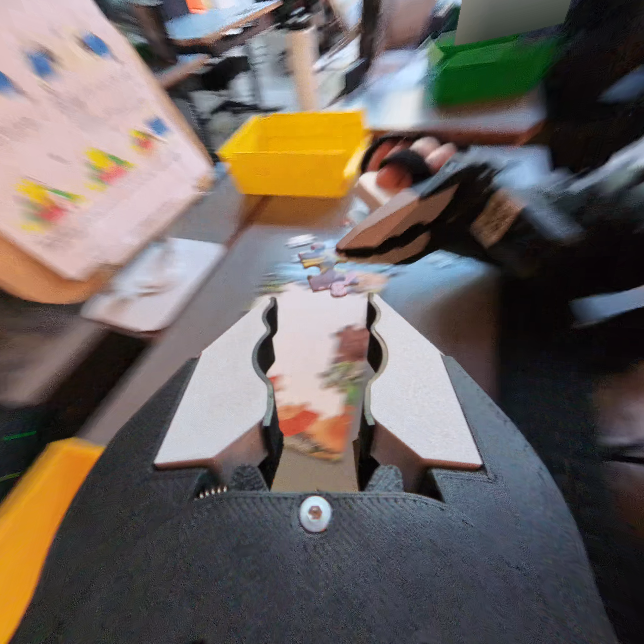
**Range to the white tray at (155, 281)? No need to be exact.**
519 mm

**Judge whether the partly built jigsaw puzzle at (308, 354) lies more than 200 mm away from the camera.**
Yep

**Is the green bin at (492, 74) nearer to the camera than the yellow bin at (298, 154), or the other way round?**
The yellow bin

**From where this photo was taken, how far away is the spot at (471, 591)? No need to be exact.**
41 mm

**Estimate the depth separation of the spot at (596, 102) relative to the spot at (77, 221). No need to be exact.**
505 mm

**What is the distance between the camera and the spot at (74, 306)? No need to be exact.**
1602 mm

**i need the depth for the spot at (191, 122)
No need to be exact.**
2219 mm

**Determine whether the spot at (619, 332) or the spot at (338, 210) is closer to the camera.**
The spot at (619, 332)

